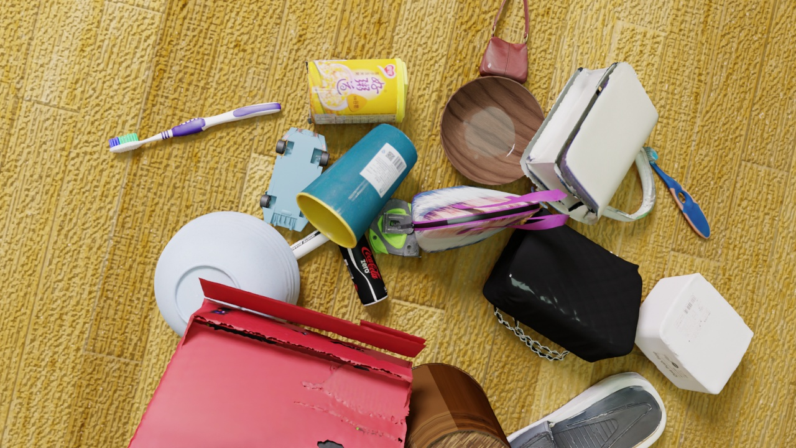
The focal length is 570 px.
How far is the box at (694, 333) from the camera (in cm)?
65.9
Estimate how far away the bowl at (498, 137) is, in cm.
63.8
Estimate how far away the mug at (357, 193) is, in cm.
59.5
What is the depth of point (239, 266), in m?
0.542
